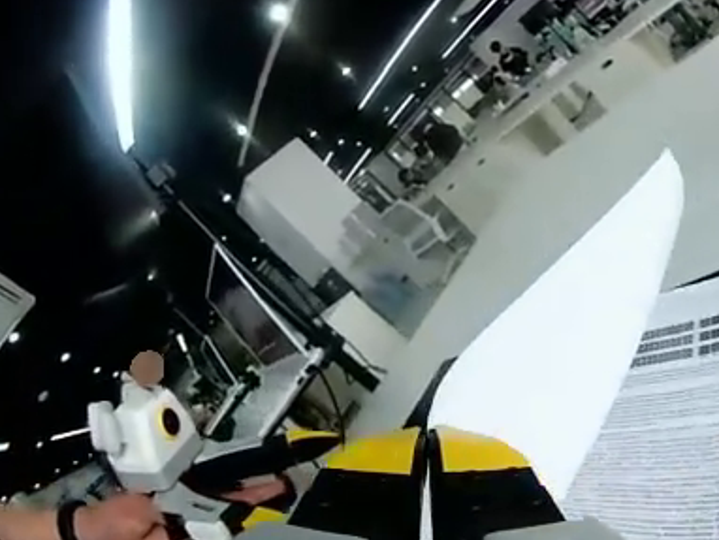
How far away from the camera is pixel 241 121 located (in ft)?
12.987

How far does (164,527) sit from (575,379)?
1.066ft

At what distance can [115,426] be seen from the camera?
0.792 feet

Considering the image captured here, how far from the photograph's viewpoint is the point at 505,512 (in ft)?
0.213

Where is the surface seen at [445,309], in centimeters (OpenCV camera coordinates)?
(16.2, 7.6, 74.2)

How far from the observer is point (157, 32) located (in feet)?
7.519

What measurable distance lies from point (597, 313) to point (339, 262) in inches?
172.70

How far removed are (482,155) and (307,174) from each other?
9.194 feet

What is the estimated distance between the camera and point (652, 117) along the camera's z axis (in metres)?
0.531

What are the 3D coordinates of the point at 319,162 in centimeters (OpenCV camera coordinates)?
(-55.3, -139.9, 508.9)

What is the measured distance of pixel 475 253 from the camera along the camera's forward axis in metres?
0.870

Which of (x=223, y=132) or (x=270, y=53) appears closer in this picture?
(x=270, y=53)

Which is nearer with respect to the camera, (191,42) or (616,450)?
(616,450)

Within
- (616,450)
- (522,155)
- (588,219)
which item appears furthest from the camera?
(522,155)

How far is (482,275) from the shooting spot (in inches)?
28.00

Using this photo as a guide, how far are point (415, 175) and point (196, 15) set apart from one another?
3.441 metres

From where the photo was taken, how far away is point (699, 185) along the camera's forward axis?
0.993 feet

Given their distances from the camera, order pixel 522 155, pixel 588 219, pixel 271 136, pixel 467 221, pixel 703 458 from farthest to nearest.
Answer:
pixel 271 136, pixel 467 221, pixel 522 155, pixel 588 219, pixel 703 458

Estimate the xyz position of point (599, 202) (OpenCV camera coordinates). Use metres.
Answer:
(0.353, -0.101, 0.506)

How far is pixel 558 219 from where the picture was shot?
1.955 ft

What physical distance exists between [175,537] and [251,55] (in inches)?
149.13

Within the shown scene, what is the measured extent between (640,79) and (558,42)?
373.7 centimetres

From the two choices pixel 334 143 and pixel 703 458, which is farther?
pixel 334 143
